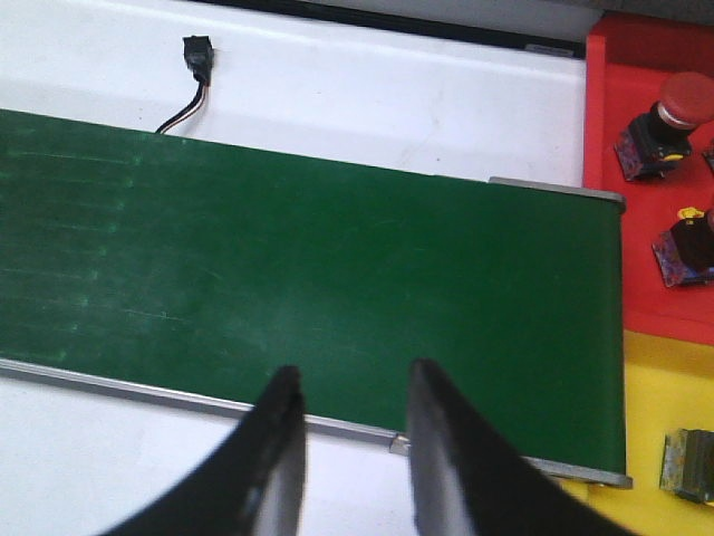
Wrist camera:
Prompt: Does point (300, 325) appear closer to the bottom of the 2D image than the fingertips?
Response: No

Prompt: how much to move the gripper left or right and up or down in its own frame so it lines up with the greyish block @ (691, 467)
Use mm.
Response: 175 mm right, 137 mm down

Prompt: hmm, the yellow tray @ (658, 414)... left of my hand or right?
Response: Right

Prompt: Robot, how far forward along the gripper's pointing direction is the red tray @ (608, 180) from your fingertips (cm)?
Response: Approx. 29.4 cm

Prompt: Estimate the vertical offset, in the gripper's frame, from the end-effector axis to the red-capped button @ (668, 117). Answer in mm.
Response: 31 mm up

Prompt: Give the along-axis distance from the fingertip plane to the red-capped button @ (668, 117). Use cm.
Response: Approx. 25.2 cm

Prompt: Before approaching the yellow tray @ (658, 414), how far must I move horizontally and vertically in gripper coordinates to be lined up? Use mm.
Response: 179 mm right, 135 mm down

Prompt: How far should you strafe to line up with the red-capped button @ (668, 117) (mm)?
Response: 189 mm right

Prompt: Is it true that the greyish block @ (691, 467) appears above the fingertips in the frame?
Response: No

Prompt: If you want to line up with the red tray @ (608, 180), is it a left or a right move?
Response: Right

